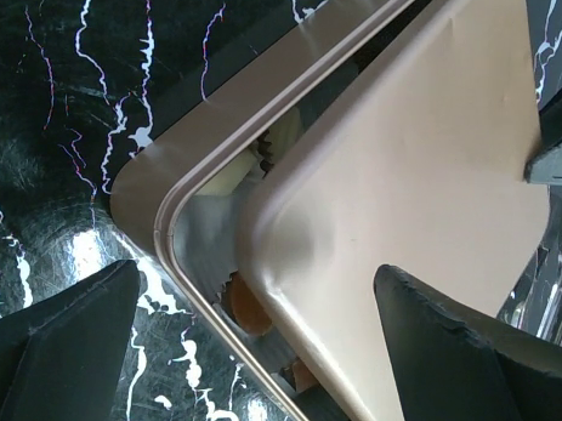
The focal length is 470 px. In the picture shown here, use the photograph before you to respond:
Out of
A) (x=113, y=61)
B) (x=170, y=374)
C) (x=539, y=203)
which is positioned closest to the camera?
(x=113, y=61)

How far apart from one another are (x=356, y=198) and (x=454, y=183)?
0.223ft

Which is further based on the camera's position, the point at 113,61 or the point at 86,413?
the point at 113,61

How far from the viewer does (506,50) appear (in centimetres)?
22.2

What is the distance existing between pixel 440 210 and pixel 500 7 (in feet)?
0.30

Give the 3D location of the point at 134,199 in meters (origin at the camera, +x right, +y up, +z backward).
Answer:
(-0.054, 0.004, -0.172)

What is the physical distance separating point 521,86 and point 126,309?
21.4 centimetres

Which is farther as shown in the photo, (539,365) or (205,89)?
(205,89)

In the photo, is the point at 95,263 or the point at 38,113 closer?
the point at 38,113

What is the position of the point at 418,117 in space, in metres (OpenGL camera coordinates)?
(0.054, 0.037, -0.189)

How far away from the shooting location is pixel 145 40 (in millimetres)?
192

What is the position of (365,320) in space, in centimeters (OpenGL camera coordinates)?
(3.4, -4.4, -18.8)

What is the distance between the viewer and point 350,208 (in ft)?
0.56

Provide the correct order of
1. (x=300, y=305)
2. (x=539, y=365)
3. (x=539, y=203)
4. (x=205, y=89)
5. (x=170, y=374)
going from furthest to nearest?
(x=539, y=203), (x=170, y=374), (x=205, y=89), (x=300, y=305), (x=539, y=365)

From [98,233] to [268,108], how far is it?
0.295 ft

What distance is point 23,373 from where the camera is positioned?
0.244 feet

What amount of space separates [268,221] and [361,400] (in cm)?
9.6

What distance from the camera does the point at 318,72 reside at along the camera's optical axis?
181 millimetres

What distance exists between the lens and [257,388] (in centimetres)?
27.1

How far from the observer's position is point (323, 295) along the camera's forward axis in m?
0.17

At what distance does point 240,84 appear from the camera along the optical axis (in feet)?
0.67

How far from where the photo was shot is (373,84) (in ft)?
0.56

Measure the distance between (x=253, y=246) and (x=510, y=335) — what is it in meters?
0.08
